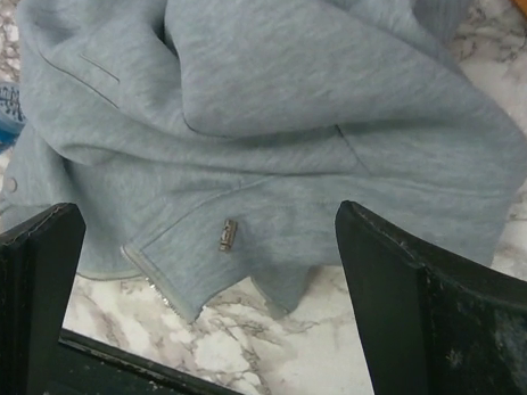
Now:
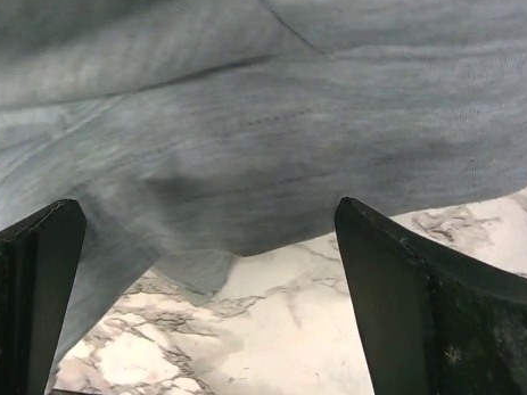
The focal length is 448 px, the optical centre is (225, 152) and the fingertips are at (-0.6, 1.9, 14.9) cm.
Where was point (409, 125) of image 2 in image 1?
[414, 222]
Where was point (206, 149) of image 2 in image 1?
[311, 210]
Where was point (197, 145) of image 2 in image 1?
[307, 207]
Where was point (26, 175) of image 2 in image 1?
[217, 203]
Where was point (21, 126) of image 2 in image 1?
[211, 180]
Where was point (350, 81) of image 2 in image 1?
[386, 192]
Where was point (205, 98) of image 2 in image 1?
[316, 186]
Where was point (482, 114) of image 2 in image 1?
[452, 224]
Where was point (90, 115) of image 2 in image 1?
[255, 182]
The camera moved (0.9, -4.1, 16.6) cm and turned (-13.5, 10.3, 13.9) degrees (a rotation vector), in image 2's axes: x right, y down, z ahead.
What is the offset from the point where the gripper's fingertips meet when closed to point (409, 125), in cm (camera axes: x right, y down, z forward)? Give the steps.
Same point in image 1: (414, 222)
Lens distortion: small
Without the rotation = (414, 222) rotated by (13.5, -10.3, -13.9) degrees = (324, 80)
Shift in x = 324 - 409 = -85 px
Pixels from centre = 324 - 225 = 99 px
Depth = (focal length * move right - pixels from centre * move ahead) / shift = (448 * 0.9 - 99 * 16.6) / (-85) = (403.2 - 1643.4) / (-85) = -1240.2 / (-85) = 14.6 cm
Right of the camera = (x - centre x) * depth / focal length = (409 - 225) * 14.6 / 448 = 6.0 cm
Down from the camera = (y - centre y) * depth / focal length = (125 - 152) * 14.6 / 448 = -0.9 cm
From the fingertips = (right, down, depth) - fingertips = (6.0, -0.9, 14.6) - (-0.6, 1.9, 14.9) = (6.6, -2.8, -0.3) cm
Between the fingers? no
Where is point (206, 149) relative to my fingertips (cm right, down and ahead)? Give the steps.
Same point in image 1: (311, 210)
Lens distortion: small
Without the rotation = (311, 210) rotated by (13.5, -10.3, -13.9) degrees = (228, 92)
Shift in y = 92 - 149 = -57 px
Pixels from centre = 92 - 152 = -60 px
Depth = (focal length * move down - pixels from centre * move ahead) / shift = (448 * (-4.1) - (-60) * 16.6) / (-57) = (-1836.8 - (-996)) / (-57) = -840.8 / (-57) = 14.8 cm
Right of the camera = (x - centre x) * depth / focal length = (206 - 225) * 14.8 / 448 = -0.6 cm
Down from the camera = (y - centre y) * depth / focal length = (149 - 152) * 14.8 / 448 = -0.1 cm
From the fingertips = (right, down, depth) - fingertips = (-0.6, -0.1, 14.8) - (-0.6, 1.9, 14.9) = (0.0, -2.0, -0.1) cm
Between the fingers? maybe
